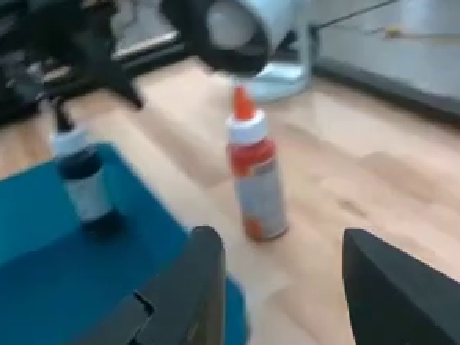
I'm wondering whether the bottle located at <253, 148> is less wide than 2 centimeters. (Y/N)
N
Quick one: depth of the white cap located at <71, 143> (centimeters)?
38.7 centimeters
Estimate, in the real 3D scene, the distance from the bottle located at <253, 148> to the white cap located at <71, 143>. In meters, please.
0.142 meters
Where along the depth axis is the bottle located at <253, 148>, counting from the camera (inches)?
13.8 inches
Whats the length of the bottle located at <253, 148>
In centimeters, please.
11.6 centimeters
